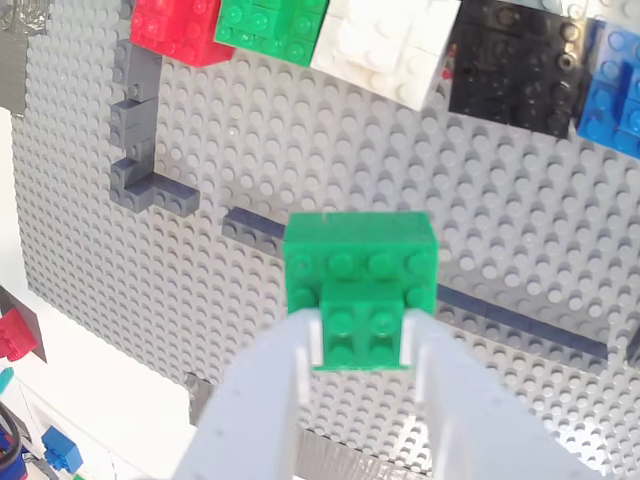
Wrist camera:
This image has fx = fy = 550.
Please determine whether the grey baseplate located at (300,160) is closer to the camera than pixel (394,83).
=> No.
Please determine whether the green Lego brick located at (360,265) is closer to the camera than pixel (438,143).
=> Yes.
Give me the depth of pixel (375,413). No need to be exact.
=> 22 cm.
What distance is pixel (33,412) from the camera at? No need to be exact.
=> 43 cm.
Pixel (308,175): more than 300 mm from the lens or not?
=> No.
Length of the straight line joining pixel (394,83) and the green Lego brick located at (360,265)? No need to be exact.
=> 5 cm.
